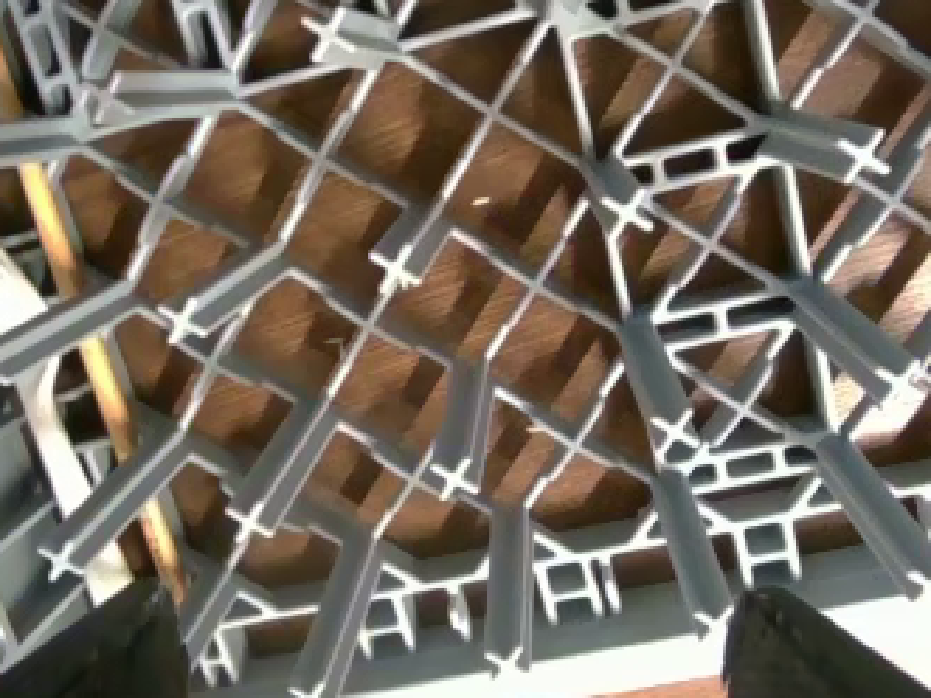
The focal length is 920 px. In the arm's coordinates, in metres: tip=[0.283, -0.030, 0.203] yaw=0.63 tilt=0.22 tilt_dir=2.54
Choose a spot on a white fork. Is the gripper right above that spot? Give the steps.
White fork: pixel (9, 299)
Going straight down, the gripper lands at: (507, 272)
Gap right in the image ≈ -0.158 m
Gap up in the image ≈ -0.010 m
Image right, in the arm's axes = (cos(yaw), sin(yaw)) = (cos(0.63), sin(0.63)) = (0.808, 0.589)
Image up, in the arm's axes = (-sin(yaw), cos(yaw)) = (-0.589, 0.808)
Move = gap right × image right + gap up × image up = -0.158 × (0.808, 0.589) + (-0.010) × (-0.589, 0.808) = (-0.122, -0.101) m
New position = tip + move = (0.283, -0.030) + (-0.122, -0.101) = (0.161, -0.131) m
Distance to move = √((-0.122)² + (-0.101)²) = 0.158 m
Lined up (within 0.02 m)? 0.158 ≥ 0.02, so no
